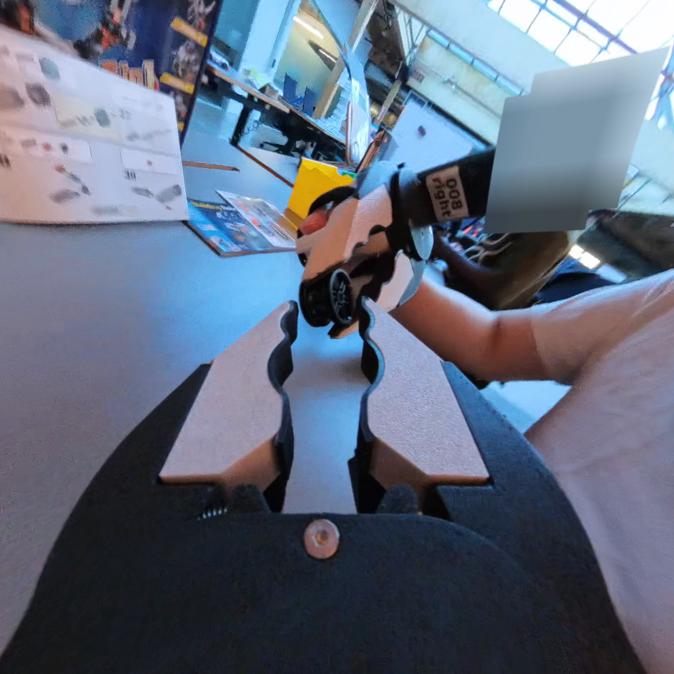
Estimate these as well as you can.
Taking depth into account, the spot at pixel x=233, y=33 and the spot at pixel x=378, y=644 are 6969 millimetres apart.
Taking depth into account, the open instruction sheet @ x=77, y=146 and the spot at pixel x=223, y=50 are 6544 millimetres apart.
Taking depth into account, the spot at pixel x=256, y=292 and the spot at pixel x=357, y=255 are 152 millimetres apart.
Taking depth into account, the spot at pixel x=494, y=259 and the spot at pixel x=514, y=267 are 76 millimetres apart.
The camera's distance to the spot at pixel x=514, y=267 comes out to 1013 millimetres.
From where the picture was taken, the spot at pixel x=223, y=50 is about 4695 millimetres away.
